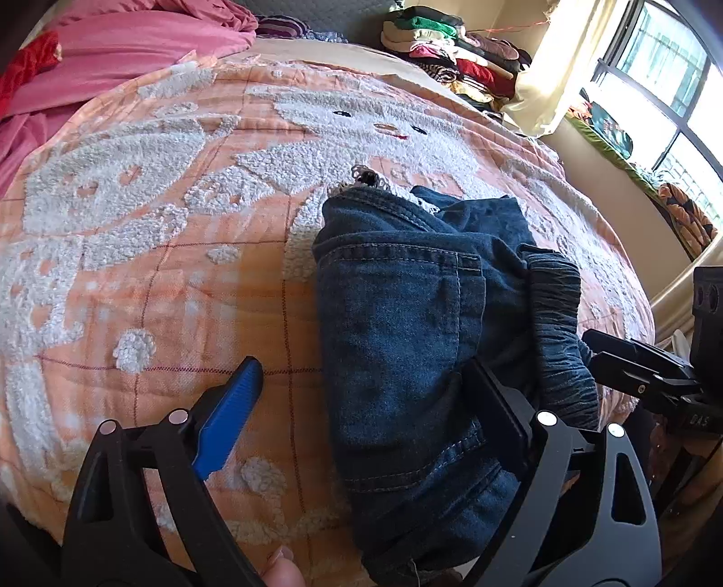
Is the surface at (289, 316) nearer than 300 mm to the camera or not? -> yes
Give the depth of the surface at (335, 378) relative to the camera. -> 9.8 cm
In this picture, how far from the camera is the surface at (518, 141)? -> 48.8 cm
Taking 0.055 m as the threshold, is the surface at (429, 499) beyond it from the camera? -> yes
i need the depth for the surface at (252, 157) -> 20.4 cm
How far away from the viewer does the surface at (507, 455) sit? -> 6.5 cm
